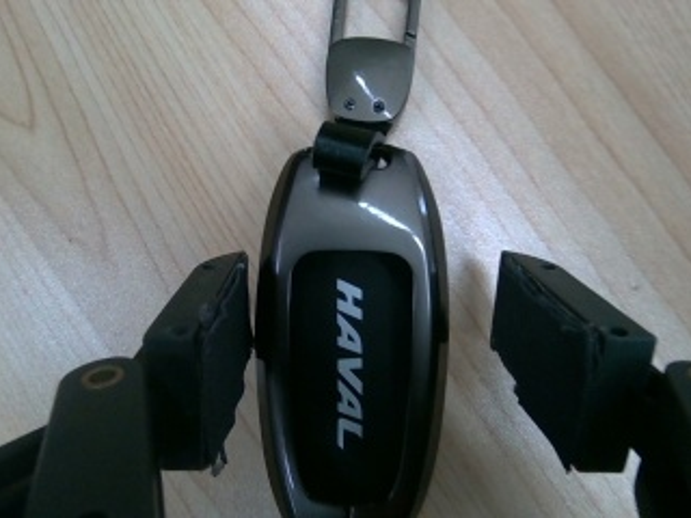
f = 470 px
i need the depth for the car key at <350, 346>
Use inches. Round it.

The estimated depth of the car key at <350, 346> from the camera is 3 inches.

How far back from the lens is the point at <506, 61>? Use inches. Round it.

Along the camera's viewing axis, the point at <506, 61> is 5 inches out.

Of the two, the point at <398, 173> and the point at <502, 454>, which is closest to the camera?

Between the point at <502, 454> and the point at <398, 173>, the nearer to the camera turns out to be the point at <398, 173>.

between the point at <329, 244> and the point at <201, 251> which is further from camera

Of the two, the point at <329, 244> and the point at <201, 251>, the farther is the point at <201, 251>.

Tell me: the point at <540, 70> or the point at <299, 350>, which is nearer the camera?

Looking at the point at <540, 70> and the point at <299, 350>, the camera sits closer to the point at <299, 350>.

I want to know how far the point at <506, 61> is from the car key at <350, 346>. Use inches. Round it.

A string stretched from the point at <506, 61> to the car key at <350, 346> would measure 3 inches.

